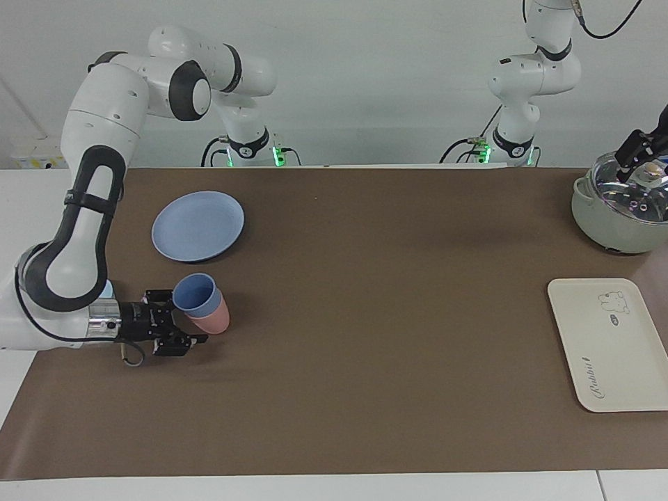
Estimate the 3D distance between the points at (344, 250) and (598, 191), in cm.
63.4
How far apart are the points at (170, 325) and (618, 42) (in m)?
1.794
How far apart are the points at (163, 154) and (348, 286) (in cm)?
141.2
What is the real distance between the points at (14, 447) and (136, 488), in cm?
25.5
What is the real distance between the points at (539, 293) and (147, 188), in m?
1.070
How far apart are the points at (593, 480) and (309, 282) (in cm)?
70.0
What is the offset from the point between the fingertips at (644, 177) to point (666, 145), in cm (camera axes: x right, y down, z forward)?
-1.6, -3.4, -8.3
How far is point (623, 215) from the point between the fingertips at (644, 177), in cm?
27.1
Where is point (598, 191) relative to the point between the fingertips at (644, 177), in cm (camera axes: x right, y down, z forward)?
6.1, -1.3, 28.1
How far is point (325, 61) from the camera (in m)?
1.624
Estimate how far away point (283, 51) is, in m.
1.596
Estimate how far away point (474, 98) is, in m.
1.782
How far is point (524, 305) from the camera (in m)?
0.995
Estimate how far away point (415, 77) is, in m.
1.698
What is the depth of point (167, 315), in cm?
84.6
